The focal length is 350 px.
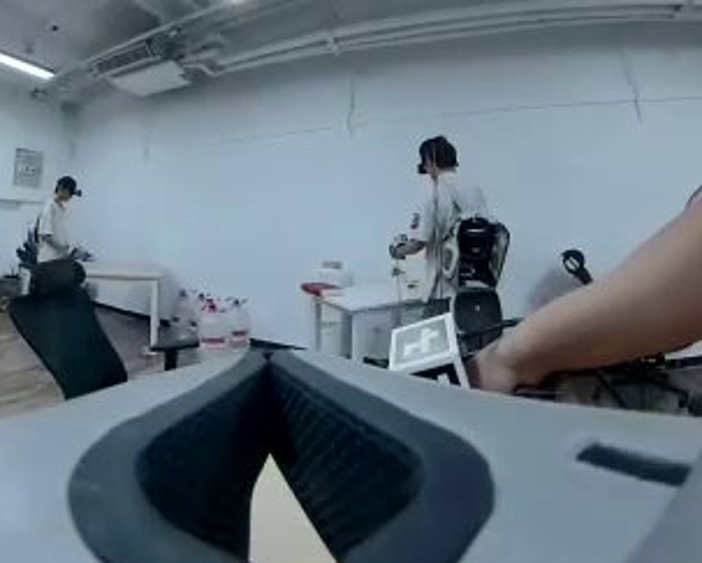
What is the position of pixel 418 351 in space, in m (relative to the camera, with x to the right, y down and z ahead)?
(0.065, 0.068, 0.359)

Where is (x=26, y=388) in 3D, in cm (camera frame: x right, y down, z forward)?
(-226.0, 96.3, 194.7)

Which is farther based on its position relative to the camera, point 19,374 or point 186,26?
point 186,26

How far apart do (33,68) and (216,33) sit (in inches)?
86.93

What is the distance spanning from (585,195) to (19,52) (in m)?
6.526

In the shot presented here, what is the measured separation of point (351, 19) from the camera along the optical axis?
2.901 meters

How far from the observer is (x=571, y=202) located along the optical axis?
2838 millimetres

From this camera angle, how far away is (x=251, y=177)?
3.452 metres

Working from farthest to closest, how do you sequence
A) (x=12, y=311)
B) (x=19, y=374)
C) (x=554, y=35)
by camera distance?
(x=554, y=35) > (x=19, y=374) > (x=12, y=311)

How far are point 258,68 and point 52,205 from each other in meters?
2.727

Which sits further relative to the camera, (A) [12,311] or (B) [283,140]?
(B) [283,140]

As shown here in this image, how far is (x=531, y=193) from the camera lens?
2.896 meters

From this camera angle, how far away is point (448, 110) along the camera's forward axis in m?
2.943

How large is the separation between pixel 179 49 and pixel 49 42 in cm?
192.7

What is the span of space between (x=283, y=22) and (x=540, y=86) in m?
2.605

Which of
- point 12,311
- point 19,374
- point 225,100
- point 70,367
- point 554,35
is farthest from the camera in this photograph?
point 225,100

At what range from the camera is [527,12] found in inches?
85.12

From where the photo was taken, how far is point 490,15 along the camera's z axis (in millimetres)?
2192

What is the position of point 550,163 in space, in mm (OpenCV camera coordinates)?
(1739, -903, 2825)

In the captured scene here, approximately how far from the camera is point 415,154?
10.031 ft

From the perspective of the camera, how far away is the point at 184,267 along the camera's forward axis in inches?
147.46

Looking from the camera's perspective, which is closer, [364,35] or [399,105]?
[364,35]

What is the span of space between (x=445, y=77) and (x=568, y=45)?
1.200m
